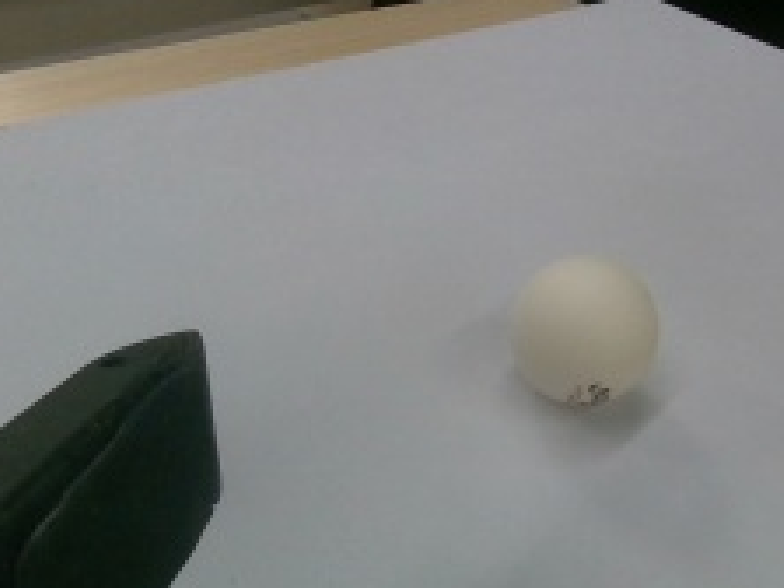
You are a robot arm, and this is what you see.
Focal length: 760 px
The white ball has a width of 3.6 cm.
Looking through the camera, the white ball is about 19.1 cm away.
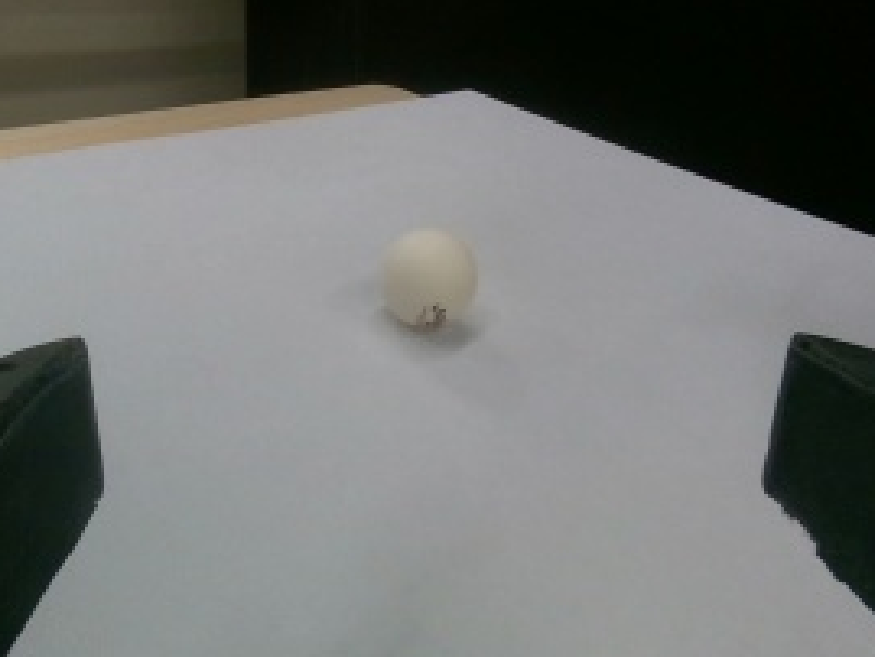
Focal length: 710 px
Looking through the camera, the white ball is about 27.3 cm away.
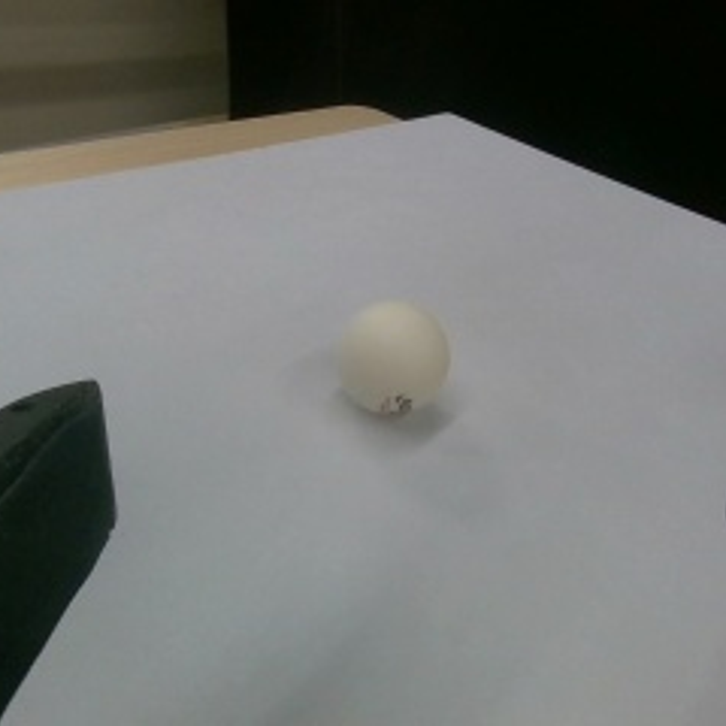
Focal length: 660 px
Looking through the camera, the white ball is about 21.6 cm away.
